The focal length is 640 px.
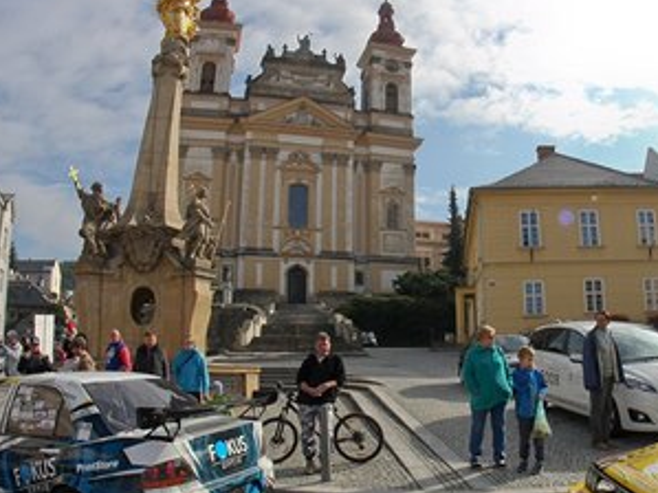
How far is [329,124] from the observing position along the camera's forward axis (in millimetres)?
58998

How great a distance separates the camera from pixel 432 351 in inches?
1320

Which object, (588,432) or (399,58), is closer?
(588,432)

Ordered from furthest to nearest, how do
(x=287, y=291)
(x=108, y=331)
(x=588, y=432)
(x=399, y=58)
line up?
(x=399, y=58) → (x=287, y=291) → (x=108, y=331) → (x=588, y=432)

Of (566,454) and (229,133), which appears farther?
(229,133)

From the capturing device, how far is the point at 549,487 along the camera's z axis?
609cm

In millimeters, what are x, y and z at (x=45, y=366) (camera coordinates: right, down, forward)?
(-5069, 2231, 12545)

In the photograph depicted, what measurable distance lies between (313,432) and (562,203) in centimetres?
2591

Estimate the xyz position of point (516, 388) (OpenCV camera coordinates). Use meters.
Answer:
(2.16, 1.63, 7.04)

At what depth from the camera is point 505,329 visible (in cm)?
2996

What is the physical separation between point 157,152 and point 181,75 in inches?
96.0

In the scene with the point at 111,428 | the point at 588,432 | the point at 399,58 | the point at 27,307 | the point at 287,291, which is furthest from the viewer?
the point at 27,307

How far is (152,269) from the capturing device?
16.9 meters

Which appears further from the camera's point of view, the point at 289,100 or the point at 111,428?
the point at 289,100

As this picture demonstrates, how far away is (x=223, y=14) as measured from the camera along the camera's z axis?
212 feet

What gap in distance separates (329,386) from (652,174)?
33866mm

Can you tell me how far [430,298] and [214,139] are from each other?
2588cm

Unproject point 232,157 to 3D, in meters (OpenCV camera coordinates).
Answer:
(-7.96, -7.59, 58.34)

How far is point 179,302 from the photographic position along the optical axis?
1641 cm

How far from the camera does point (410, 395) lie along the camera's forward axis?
14.6 meters

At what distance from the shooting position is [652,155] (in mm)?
35498

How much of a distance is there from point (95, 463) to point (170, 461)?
54cm

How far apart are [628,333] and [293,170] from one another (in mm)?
49976
